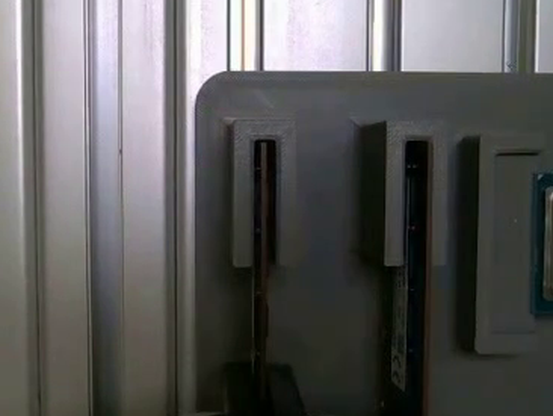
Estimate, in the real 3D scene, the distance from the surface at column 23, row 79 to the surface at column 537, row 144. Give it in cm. 14.0 cm.
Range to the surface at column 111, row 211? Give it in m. 0.165 m.
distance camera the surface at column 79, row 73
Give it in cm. 16.2 cm.
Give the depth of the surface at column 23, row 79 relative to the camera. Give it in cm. 16.0 cm.
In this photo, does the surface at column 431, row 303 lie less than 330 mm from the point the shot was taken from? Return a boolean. True
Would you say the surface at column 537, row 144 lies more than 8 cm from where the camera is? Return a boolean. True
